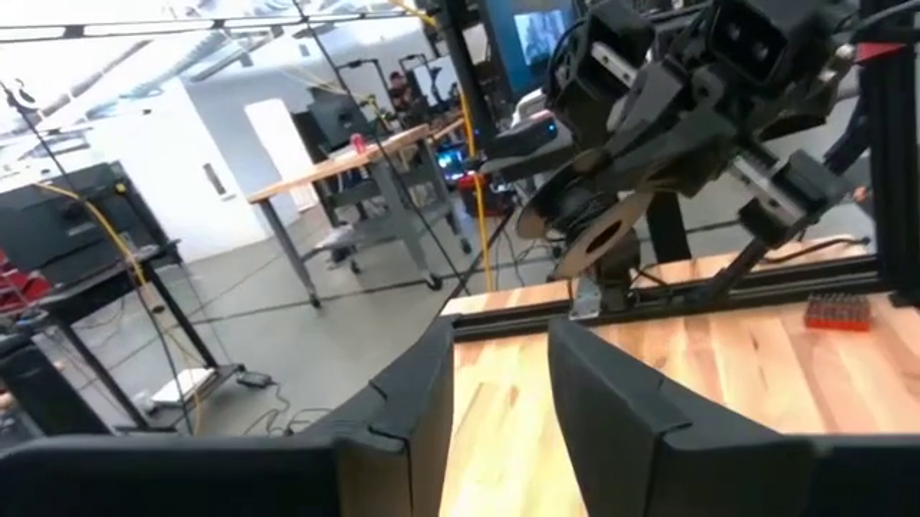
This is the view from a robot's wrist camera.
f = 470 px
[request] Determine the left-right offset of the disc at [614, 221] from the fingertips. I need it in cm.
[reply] Best guess: 7.4 cm to the right.
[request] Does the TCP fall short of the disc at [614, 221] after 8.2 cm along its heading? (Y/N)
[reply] Y
